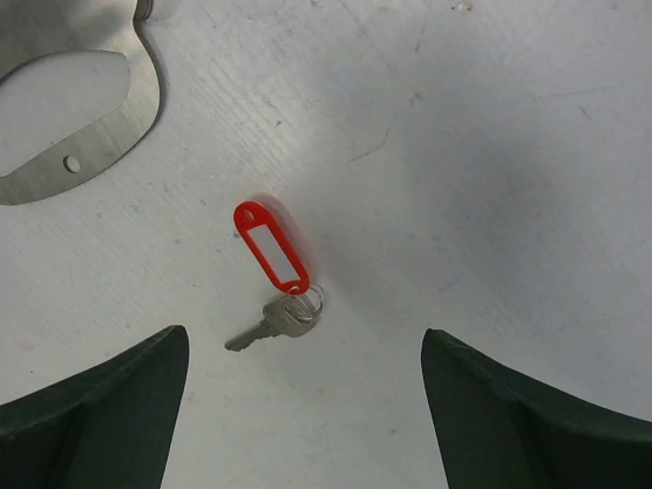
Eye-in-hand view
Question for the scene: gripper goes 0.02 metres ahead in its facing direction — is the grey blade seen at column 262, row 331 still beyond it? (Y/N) Y
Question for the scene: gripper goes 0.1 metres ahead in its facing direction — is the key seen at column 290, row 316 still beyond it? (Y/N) N
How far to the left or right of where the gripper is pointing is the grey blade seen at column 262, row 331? Left 0.022 metres
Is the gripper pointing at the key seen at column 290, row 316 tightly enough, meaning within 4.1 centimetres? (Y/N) N
